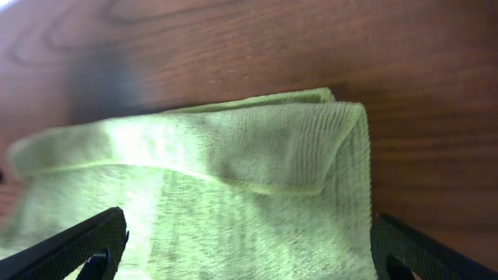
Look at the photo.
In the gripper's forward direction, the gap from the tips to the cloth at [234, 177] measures 5.6 centimeters.
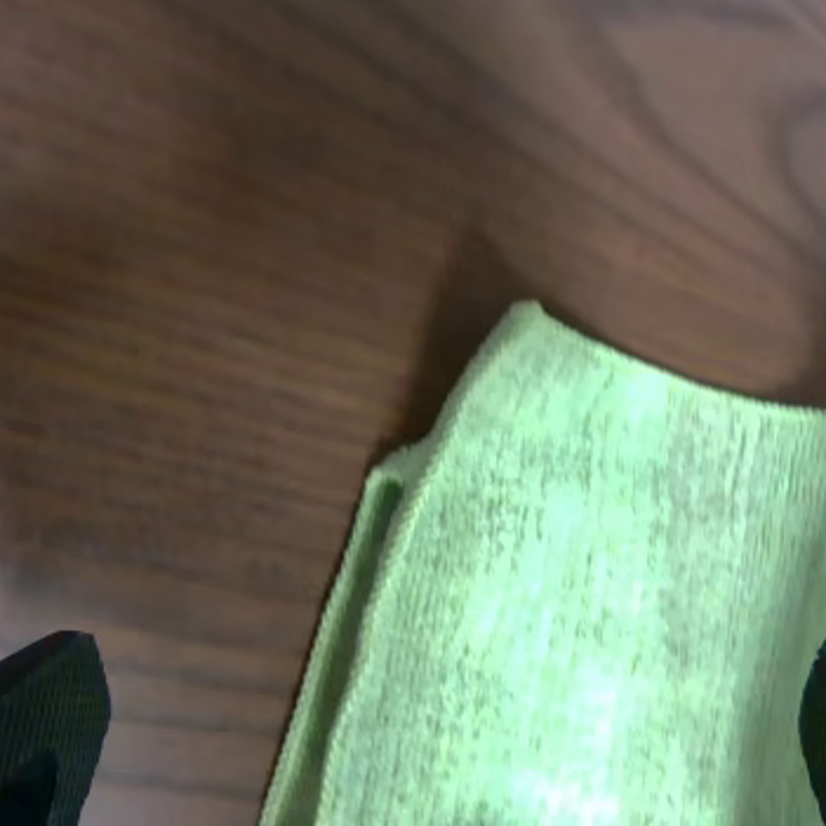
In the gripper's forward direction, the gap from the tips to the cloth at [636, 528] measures 12.4 centimeters.
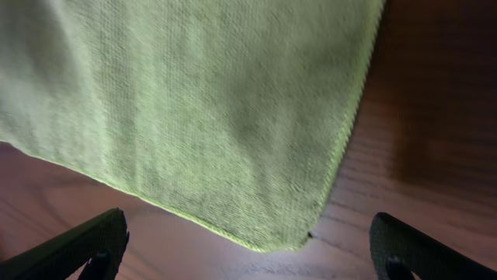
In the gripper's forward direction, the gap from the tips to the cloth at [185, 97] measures 6.7 centimeters.
